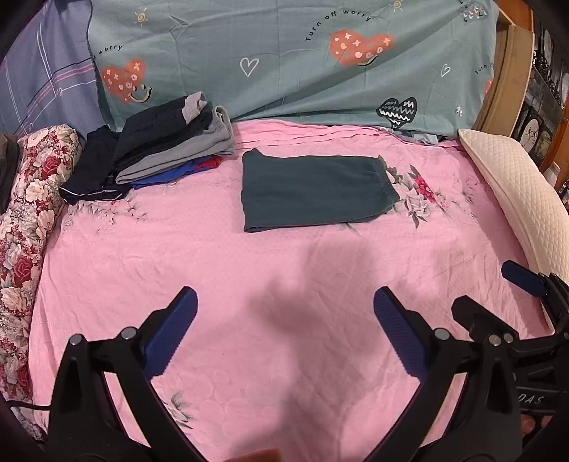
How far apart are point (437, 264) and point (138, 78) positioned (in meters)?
0.777

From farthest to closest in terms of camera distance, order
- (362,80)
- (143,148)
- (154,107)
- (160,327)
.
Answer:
(362,80) > (154,107) > (143,148) > (160,327)

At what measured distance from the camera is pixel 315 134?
19.54 inches

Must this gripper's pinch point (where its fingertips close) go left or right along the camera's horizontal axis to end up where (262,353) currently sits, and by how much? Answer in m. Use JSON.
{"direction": "left", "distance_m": 0.027}

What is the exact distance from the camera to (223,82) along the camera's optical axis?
432 millimetres

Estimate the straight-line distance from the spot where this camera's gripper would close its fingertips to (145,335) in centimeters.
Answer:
8.5

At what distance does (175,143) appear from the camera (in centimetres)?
38.2

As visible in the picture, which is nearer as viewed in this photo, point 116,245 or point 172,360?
point 172,360

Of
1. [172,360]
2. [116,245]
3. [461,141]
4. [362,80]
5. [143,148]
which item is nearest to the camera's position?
[172,360]

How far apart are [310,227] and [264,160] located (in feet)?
0.528

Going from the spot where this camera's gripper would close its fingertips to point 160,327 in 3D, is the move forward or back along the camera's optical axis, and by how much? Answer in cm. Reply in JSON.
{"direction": "back", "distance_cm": 5.9}

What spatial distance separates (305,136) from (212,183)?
0.249 m

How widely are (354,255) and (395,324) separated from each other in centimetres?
24.7

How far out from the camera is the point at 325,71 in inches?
15.87

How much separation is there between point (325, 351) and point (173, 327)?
214mm

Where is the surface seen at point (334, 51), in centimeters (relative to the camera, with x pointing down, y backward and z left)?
(-40.3, -37.5, -11.7)

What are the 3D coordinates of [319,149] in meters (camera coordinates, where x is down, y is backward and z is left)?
(-0.174, -0.473, -0.080)

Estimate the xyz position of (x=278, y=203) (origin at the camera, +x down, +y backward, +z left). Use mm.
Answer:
(-38, -368, 10)

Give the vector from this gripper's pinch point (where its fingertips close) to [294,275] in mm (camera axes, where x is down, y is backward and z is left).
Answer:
(35, -172, -15)

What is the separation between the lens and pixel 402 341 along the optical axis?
0.242ft

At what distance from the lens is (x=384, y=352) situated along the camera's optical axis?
0.226 meters

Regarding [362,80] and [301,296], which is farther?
[362,80]

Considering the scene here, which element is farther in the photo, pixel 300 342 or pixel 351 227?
pixel 351 227

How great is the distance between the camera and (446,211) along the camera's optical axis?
409 millimetres

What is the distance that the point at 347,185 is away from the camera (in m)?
0.373

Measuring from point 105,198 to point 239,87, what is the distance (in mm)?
411

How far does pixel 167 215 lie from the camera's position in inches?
14.24
